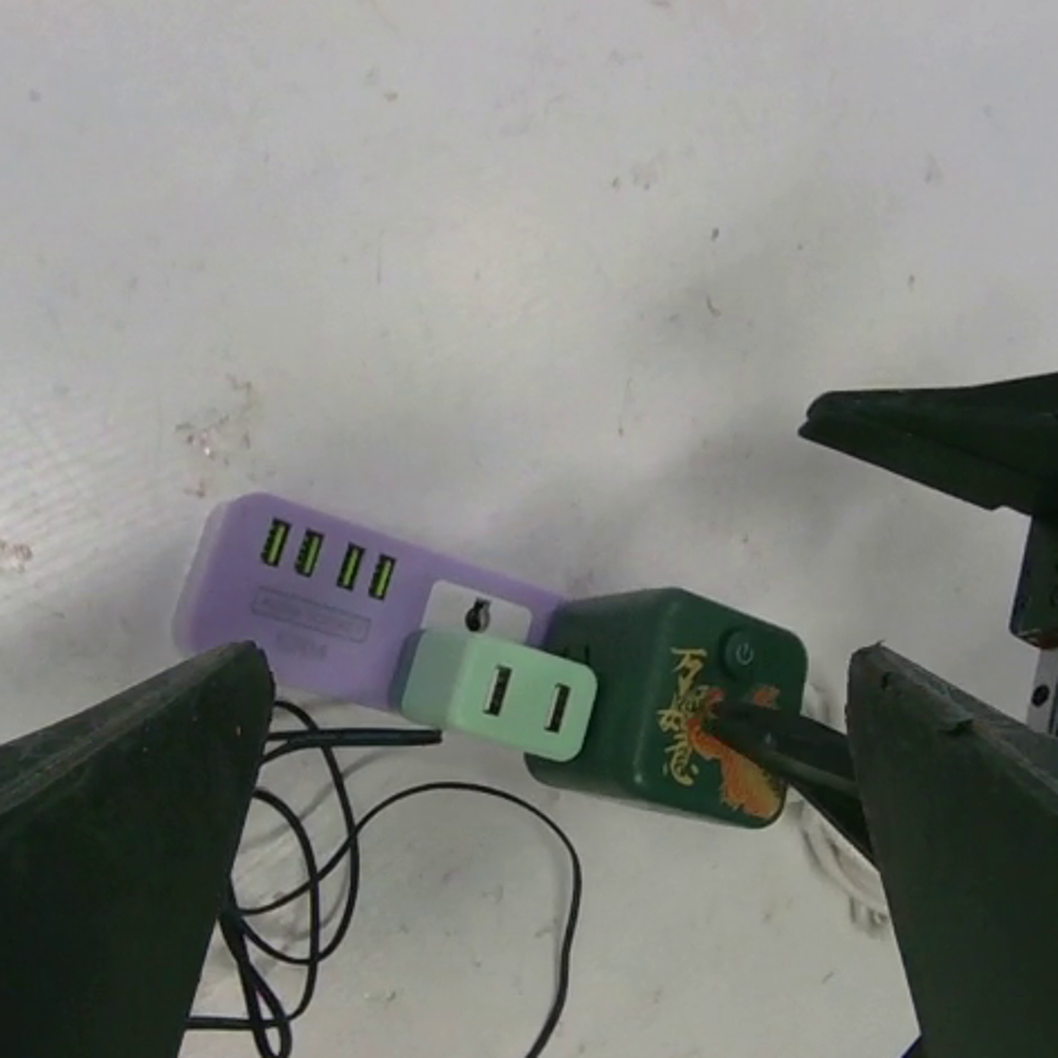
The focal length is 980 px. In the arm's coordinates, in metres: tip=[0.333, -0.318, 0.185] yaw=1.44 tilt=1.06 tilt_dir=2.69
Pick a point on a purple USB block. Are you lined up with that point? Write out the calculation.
Purple USB block: pixel (317, 589)
Spot straight below the gripper: (323, 649)
Error right in the picture ≈ -0.002 m
Error up in the picture ≈ 0.017 m
Picture right, in the arm's axes = (cos(yaw), sin(yaw)) = (cos(1.44), sin(1.44)) = (0.130, 0.991)
Picture up, in the arm's axes = (-sin(yaw), cos(yaw)) = (-0.991, 0.130)
Move = error right × picture right + error up × picture up = -0.002 × (0.130, 0.991) + 0.017 × (-0.991, 0.130) = (-0.017, 0.000) m
New position = tip + move = (0.333, -0.318) + (-0.017, 0.000) = (0.316, -0.318) m
Distance to move = √((-0.017)² + 0.000²) = 0.017 m
Lined up (within 0.02 m)? 0.017 < 0.02, so yes
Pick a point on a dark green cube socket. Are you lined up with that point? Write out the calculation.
Dark green cube socket: pixel (681, 652)
Spot straight below the gripper: (323, 649)
Error right in the picture ≈ 0.078 m
Error up in the picture ≈ 0.000 m
Picture right, in the arm's axes = (cos(yaw), sin(yaw)) = (cos(1.44), sin(1.44)) = (0.130, 0.991)
Picture up, in the arm's axes = (-sin(yaw), cos(yaw)) = (-0.991, 0.130)
Move = error right × picture right + error up × picture up = 0.078 × (0.130, 0.991) + 0.000 × (-0.991, 0.130) = (0.010, 0.077) m
New position = tip + move = (0.333, -0.318) + (0.010, 0.077) = (0.343, -0.241) m
Distance to move = √(0.010² + 0.077²) = 0.078 m
Lined up (within 0.02 m)? 0.078 ≥ 0.02, so no
